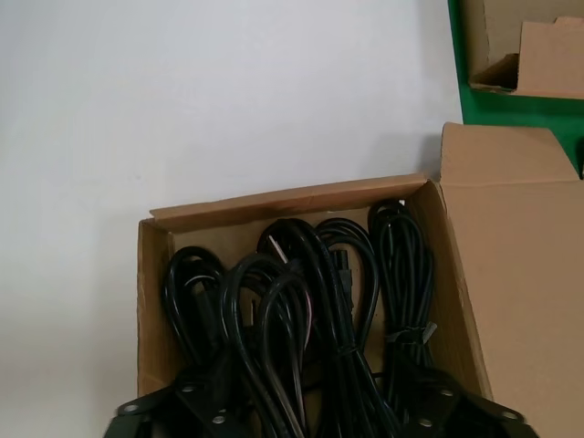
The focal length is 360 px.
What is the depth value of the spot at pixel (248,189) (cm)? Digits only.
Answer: 27.4
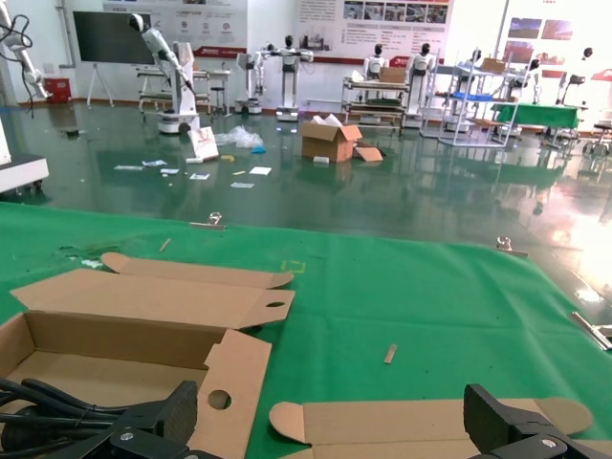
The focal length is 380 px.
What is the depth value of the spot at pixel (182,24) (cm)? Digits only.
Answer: 536.3
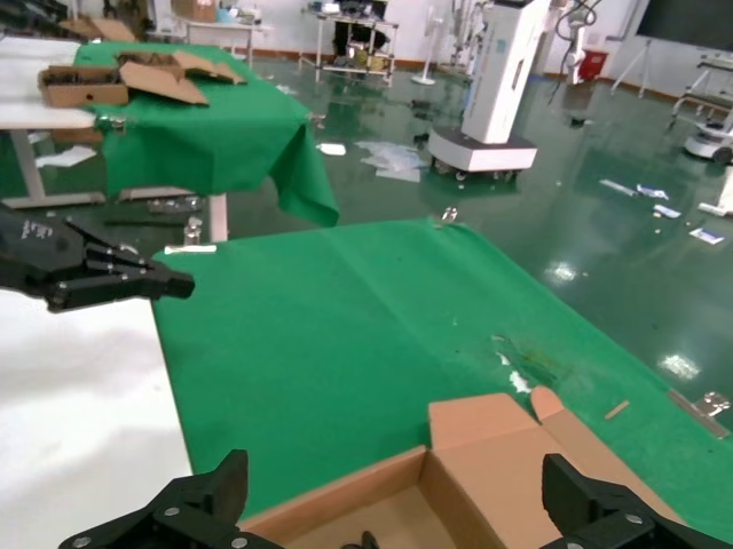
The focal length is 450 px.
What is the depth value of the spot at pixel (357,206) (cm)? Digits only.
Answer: 238.3
